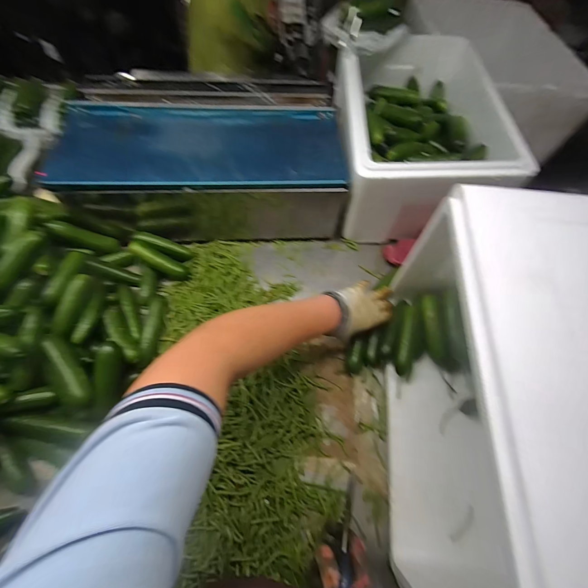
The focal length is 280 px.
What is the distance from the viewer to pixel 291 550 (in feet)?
1.264

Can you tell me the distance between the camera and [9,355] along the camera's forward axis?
0.358 meters

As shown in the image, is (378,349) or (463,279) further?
(378,349)

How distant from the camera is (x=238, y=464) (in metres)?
0.406

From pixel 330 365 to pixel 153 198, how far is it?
49.2 centimetres

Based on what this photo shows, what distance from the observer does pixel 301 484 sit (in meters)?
0.427

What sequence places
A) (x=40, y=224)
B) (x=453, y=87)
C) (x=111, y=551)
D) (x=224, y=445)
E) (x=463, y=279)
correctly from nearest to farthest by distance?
1. (x=111, y=551)
2. (x=463, y=279)
3. (x=224, y=445)
4. (x=40, y=224)
5. (x=453, y=87)

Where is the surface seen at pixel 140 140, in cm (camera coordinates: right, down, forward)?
(-26.4, -26.4, 48.2)

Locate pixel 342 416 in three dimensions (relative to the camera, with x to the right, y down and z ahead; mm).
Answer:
(81, 207, 470)

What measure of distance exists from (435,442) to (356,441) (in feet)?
0.398

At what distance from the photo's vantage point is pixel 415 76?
2.226ft

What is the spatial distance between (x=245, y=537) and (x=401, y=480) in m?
0.235

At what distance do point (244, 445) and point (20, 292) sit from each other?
408 millimetres

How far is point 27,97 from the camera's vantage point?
0.668 meters

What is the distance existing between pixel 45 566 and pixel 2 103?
0.971 meters

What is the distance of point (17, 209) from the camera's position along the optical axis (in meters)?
0.447

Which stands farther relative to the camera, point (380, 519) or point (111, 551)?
point (380, 519)

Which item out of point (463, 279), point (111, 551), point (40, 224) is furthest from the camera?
point (40, 224)

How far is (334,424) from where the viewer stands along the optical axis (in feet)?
1.533

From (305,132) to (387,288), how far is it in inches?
13.04

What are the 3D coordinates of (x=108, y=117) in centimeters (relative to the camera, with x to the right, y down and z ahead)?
(-32.5, -30.9, 49.0)

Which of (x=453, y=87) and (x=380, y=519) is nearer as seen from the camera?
(x=380, y=519)

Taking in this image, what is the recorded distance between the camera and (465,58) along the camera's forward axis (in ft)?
2.008
